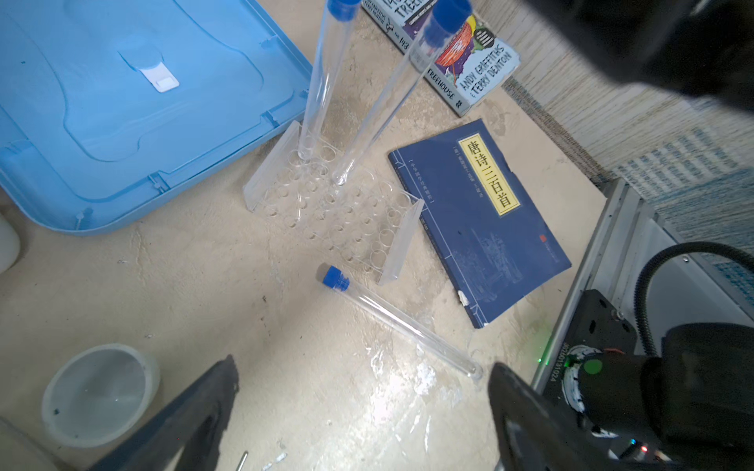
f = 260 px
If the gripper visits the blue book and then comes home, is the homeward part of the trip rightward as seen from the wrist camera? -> No
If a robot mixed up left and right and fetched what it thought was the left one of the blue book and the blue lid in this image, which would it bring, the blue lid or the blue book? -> The blue book
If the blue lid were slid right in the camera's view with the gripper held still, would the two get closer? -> Yes
